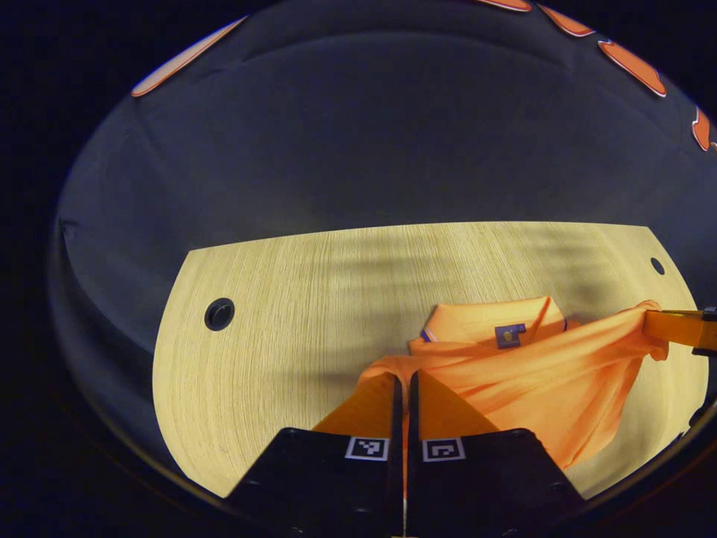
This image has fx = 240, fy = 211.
### Quick one: depth of the spot at 317,372 (centimeters)? A rough figure will do.
25

### camera to the spot at 448,260 longer than camera to the spot at 406,131? Return a boolean.
True

### Compute the depth of the spot at 420,376 in camera coordinates. Report lengths in centimeters. A rough figure will do.
13

### Which has the larger distance to the camera, the spot at 458,243 or the spot at 451,337?
spot at 458,243

### Where along the depth axis is the spot at 335,249, counting from the camera (centimeters)? A rough figure will do.
38

### If you measured straight from the spot at 420,376 to the spot at 317,372 with a ruler, what would you get (centimeters)? A rough figure will do.
16

